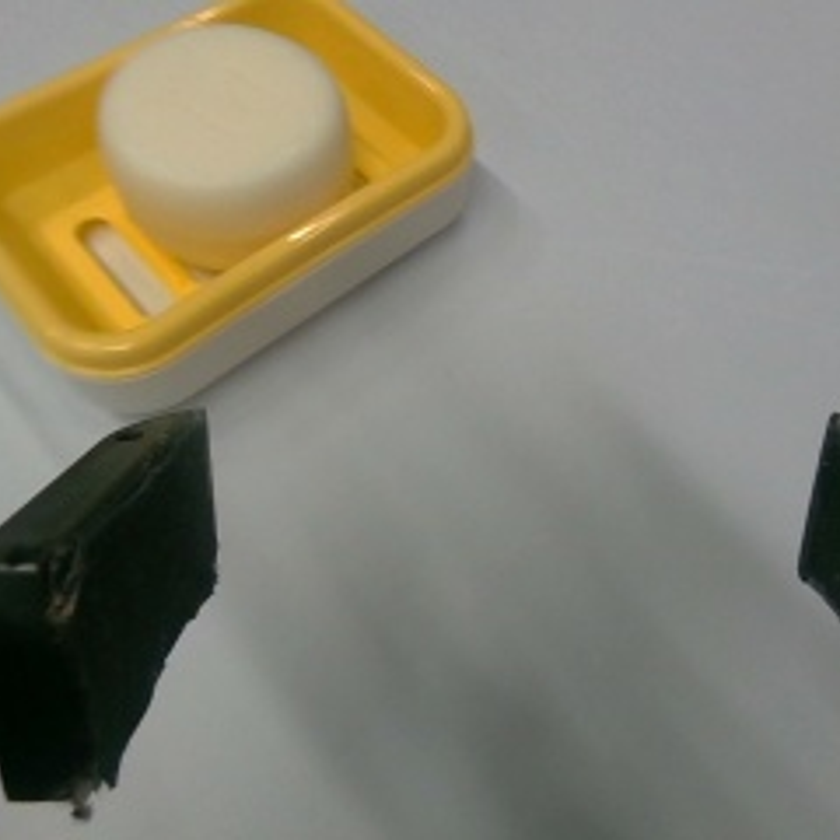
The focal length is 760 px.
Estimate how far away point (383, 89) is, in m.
0.23
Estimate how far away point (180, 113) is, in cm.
19.2
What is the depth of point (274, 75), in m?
0.20
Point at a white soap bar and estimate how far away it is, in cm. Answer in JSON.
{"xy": [225, 134], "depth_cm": 18.9}
